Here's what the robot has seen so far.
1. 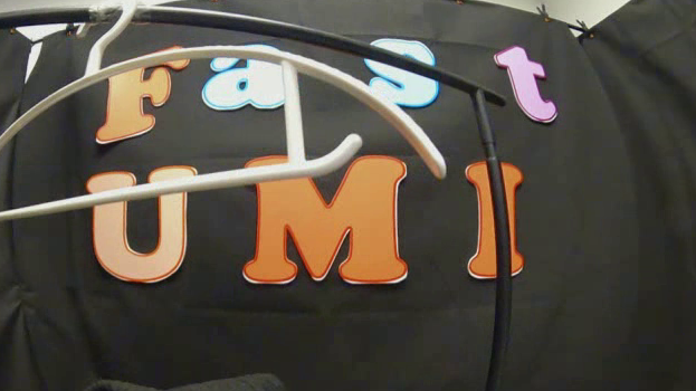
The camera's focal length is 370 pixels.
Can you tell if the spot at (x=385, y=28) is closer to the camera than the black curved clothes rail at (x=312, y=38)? no
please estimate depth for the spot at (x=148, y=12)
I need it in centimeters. ~22.7 centimeters
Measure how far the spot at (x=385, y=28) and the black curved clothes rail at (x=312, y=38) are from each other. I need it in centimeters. ~80.7 centimeters
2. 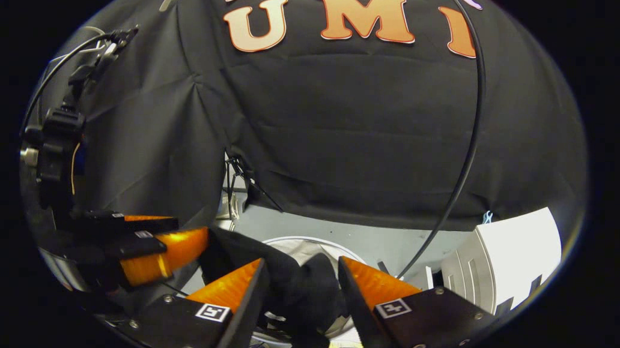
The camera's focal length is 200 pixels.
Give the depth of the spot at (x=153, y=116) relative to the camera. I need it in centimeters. ~59.4 centimeters
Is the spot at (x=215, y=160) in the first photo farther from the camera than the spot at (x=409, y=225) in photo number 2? no
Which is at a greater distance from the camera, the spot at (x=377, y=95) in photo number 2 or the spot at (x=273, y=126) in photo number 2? the spot at (x=273, y=126) in photo number 2
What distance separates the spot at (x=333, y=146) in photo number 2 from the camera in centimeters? ~81.1 centimeters
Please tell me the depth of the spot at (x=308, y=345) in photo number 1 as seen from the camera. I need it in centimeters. ~67.3 centimeters
